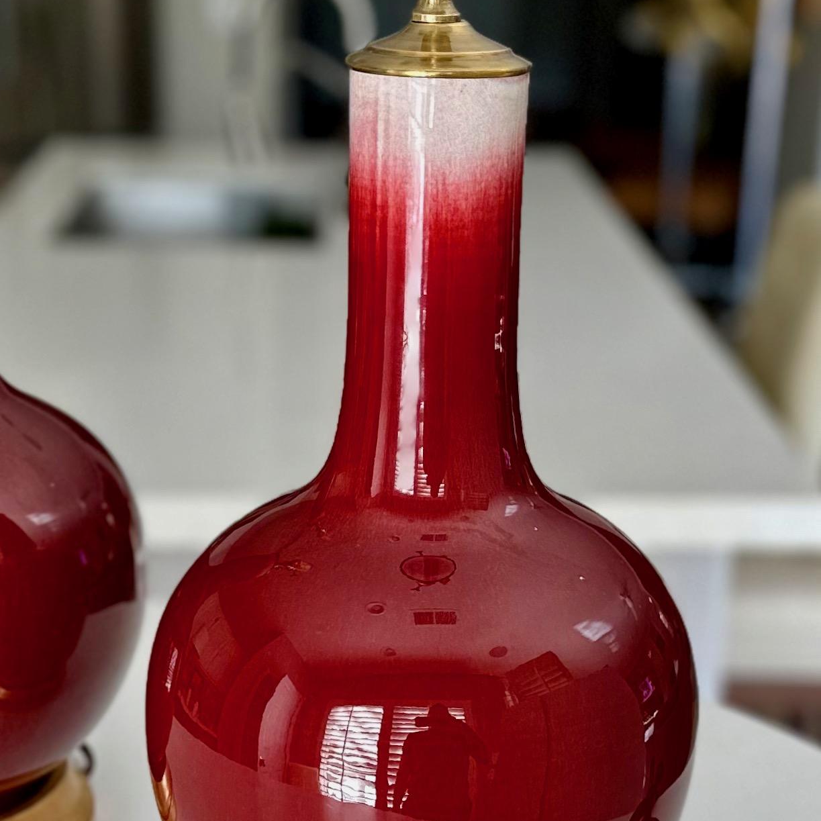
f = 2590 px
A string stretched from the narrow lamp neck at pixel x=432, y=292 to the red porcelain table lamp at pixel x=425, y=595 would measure 10.7 centimetres.
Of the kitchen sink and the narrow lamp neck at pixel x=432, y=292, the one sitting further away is the kitchen sink.
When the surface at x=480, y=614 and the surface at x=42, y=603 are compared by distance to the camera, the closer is the surface at x=480, y=614.
